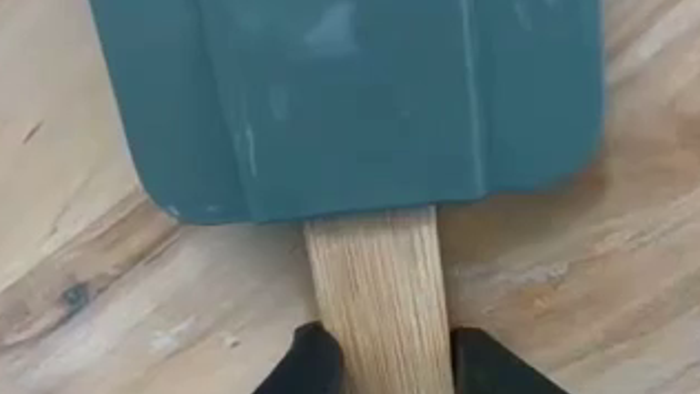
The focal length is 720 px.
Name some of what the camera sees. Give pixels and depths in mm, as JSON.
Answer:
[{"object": "grey spatula", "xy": [326, 16], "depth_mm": 73}]

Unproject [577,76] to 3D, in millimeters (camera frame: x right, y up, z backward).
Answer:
(22, 12, -72)

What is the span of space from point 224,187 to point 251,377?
1.17 inches

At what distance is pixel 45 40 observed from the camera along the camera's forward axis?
8.5 cm

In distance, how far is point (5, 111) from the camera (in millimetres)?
89

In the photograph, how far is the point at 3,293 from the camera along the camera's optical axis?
9.8cm

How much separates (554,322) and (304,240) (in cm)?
3.1

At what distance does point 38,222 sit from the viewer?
93 mm

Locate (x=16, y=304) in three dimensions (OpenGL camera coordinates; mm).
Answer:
(-47, -15, -98)

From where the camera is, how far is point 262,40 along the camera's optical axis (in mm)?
74

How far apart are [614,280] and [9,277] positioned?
78mm

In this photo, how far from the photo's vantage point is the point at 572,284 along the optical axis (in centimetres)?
8.2

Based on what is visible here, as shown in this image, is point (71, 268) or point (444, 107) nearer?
point (444, 107)

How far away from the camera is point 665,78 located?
0.075 metres

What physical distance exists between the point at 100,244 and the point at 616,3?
0.221ft

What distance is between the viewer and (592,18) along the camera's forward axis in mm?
71
